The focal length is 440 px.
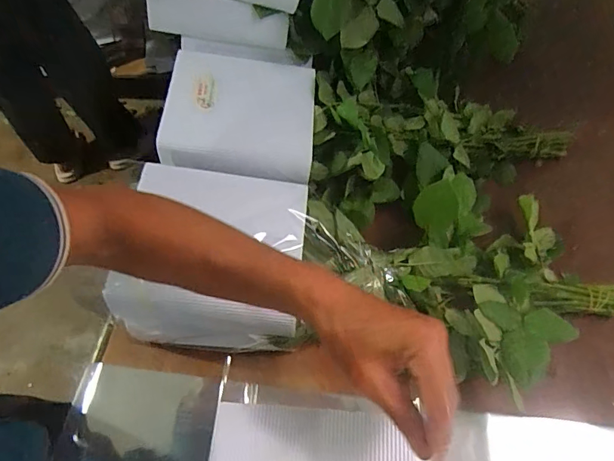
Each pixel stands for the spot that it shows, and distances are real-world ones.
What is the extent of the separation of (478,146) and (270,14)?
1.205 feet

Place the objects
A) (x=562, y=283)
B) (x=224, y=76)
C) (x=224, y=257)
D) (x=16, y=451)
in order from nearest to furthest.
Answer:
(x=224, y=257), (x=16, y=451), (x=562, y=283), (x=224, y=76)

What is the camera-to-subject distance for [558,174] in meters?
0.698

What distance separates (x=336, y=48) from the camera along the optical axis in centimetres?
67.3

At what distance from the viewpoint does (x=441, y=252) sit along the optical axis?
1.748 feet

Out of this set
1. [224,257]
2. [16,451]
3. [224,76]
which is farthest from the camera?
[224,76]

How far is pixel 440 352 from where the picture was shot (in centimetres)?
29.3

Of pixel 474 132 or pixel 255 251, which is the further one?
pixel 474 132

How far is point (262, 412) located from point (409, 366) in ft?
0.569

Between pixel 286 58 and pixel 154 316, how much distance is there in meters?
0.444

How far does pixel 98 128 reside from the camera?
1675 mm

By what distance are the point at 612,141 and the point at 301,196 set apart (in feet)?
1.846

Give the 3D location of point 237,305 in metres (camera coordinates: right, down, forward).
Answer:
(-0.075, 0.081, 0.470)

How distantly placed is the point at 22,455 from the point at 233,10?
62.8 cm

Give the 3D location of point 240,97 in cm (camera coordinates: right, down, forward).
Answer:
(-9.5, -19.0, 62.0)

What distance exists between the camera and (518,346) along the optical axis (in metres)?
0.477

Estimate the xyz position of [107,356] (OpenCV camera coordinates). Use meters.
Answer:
(-0.266, 0.168, 0.580)

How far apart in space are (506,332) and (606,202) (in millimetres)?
333

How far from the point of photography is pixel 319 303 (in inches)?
12.40

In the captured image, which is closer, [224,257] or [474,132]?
[224,257]

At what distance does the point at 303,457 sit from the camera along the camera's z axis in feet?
1.236

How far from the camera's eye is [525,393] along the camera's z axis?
21.85 inches

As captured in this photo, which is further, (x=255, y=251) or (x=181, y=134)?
(x=181, y=134)
